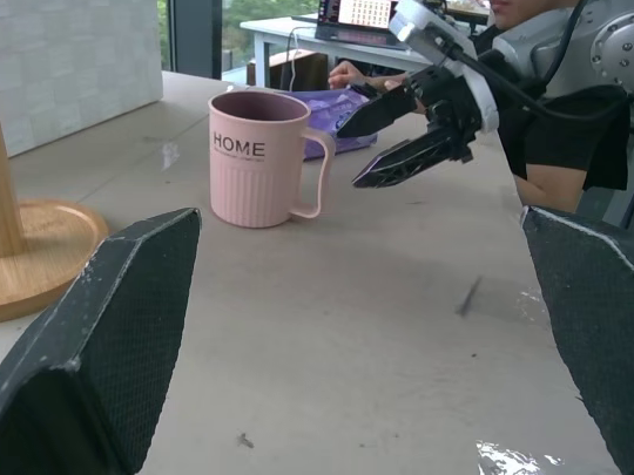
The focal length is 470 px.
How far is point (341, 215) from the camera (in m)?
0.421
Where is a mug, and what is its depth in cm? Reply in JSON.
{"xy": [258, 129], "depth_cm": 34.5}
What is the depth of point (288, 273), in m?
0.341
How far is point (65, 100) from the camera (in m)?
0.507
